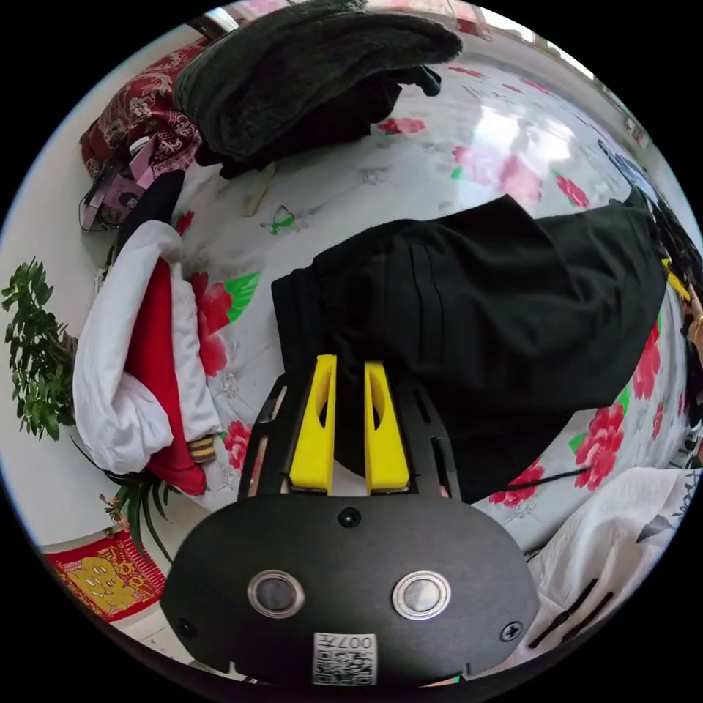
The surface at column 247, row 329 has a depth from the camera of 9.8 inches.
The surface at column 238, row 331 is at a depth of 10.0 inches.
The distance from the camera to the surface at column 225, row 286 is 10.3 inches.
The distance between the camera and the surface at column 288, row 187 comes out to 9.9 inches.
